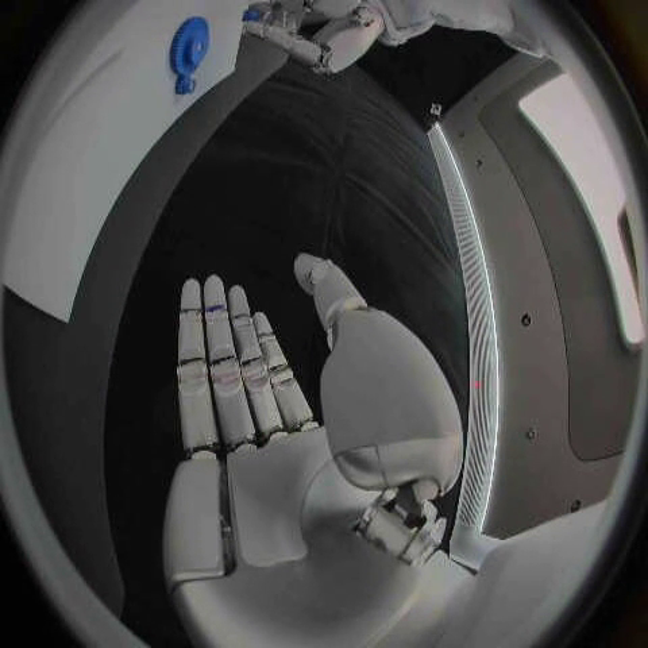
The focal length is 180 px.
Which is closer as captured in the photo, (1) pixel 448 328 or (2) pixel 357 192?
(2) pixel 357 192

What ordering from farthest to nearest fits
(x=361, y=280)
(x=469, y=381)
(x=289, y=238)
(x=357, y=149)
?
1. (x=469, y=381)
2. (x=357, y=149)
3. (x=361, y=280)
4. (x=289, y=238)

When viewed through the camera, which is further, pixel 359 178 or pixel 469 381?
pixel 469 381

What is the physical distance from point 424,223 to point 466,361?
3.025ft

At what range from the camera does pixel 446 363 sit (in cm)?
99.4

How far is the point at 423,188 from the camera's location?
128.1 centimetres

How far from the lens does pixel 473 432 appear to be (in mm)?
1004

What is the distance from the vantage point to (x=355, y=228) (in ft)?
2.59

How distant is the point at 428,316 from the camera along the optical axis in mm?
965

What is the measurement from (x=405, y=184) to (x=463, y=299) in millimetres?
914

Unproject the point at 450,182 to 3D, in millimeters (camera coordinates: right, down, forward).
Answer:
(1501, -1296, 1521)

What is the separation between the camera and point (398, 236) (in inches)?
37.32

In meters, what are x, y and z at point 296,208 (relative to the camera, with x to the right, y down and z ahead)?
(-0.089, -0.357, 0.645)

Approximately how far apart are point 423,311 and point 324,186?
75.2cm

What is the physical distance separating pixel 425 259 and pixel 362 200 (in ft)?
1.81

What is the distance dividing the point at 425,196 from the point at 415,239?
59.5 centimetres

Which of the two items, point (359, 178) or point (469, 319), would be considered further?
point (469, 319)

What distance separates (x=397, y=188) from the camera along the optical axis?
1.05 meters

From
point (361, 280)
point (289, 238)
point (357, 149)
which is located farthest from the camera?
point (357, 149)

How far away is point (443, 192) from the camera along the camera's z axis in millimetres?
1558

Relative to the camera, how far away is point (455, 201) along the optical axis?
1.45 meters

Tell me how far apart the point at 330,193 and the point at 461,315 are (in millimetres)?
1253

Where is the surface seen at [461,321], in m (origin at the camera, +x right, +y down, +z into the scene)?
(1.124, -0.012, 1.182)
